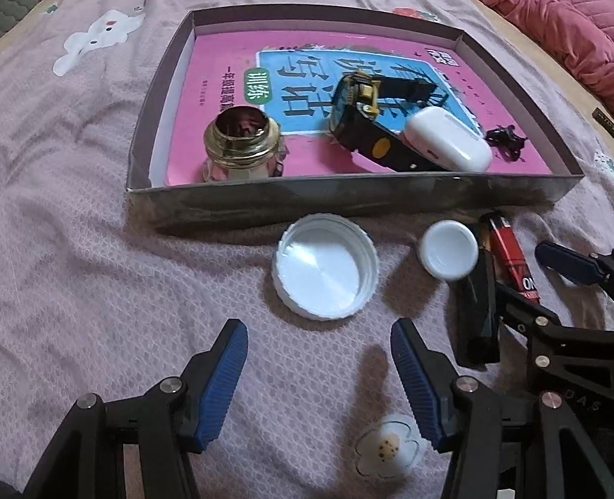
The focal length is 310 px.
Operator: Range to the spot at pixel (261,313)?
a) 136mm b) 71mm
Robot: a
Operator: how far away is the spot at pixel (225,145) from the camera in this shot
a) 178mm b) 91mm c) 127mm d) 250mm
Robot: c
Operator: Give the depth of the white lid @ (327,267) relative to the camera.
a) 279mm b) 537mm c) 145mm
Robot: c
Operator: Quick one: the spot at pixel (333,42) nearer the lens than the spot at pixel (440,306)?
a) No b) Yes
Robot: a
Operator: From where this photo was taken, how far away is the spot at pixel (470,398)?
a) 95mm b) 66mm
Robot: b
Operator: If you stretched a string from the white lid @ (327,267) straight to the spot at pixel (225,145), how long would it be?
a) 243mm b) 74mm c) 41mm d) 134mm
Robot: b
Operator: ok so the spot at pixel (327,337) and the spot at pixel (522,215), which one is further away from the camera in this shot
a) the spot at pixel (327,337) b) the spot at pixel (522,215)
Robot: b
